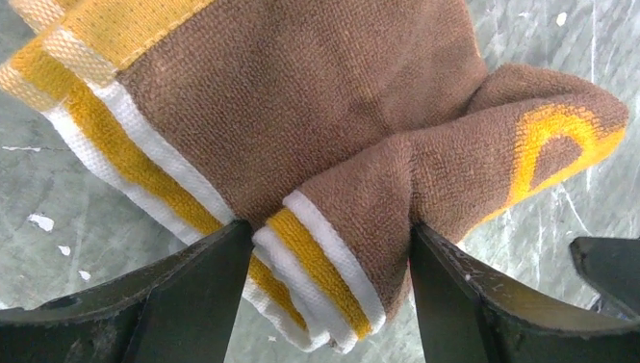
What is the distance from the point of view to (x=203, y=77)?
0.113m

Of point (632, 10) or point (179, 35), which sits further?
point (632, 10)

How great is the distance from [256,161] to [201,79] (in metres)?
0.031

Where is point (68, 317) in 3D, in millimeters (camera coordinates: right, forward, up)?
(-37, 62, -20)

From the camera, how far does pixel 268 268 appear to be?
131mm

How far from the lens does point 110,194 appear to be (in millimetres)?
132

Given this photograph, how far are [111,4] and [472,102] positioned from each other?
0.418 ft

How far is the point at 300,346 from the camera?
14.0 cm

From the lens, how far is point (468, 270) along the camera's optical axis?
0.094m

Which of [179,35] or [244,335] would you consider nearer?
[179,35]

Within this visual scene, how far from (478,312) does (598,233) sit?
27.7 cm

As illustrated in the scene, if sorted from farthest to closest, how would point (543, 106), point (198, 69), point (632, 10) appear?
point (632, 10)
point (543, 106)
point (198, 69)

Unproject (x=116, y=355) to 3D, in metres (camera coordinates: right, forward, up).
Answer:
(-0.033, 0.069, -0.029)

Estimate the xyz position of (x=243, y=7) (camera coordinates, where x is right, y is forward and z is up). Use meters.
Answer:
(-0.020, 0.111, 0.046)

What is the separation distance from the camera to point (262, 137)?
13.0cm

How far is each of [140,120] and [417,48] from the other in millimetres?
94

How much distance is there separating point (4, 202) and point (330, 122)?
0.097 metres

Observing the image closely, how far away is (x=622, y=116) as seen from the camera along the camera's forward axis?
13.8 cm

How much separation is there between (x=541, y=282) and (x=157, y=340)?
0.264 meters

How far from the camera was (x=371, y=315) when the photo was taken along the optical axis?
0.416ft

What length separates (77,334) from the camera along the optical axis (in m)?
0.059

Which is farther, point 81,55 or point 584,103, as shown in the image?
point 584,103

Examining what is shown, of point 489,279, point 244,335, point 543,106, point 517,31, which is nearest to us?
point 489,279
